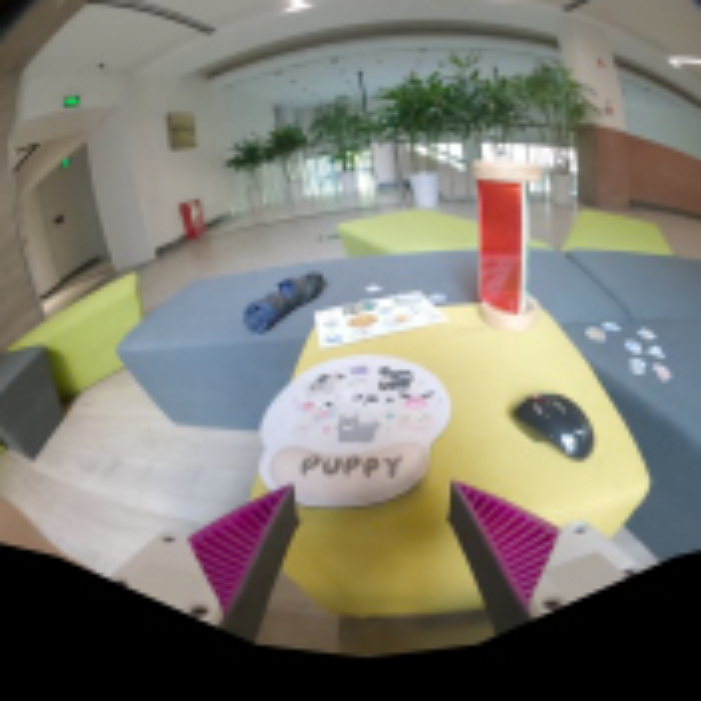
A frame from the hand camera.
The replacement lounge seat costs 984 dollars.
Q1. Which object has the greater depth, the yellow table at column 599, row 495 or pixel column 304, row 97?
A1. pixel column 304, row 97

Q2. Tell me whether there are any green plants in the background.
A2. Yes, there are leafy green plants in the background.

Q3. distance from camera to the mouse at column 555, row 424 in centimeters?
A3. 29.5

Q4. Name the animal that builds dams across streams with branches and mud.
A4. The beaver

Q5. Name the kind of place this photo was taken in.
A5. An indoor lobby or lounge area

Q6. what is distance between the yellow table at column 599, row 495 and pixel column 121, row 189
Use centimeters.
A6. 536.6

Q7. I need to know if pixel column 543, row 284 is closer than 200 cm to the camera. True or false?
A7. true

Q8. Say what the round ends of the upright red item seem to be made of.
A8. They seem to be made of light-coloured wood.

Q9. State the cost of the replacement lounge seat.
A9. 984 dollars

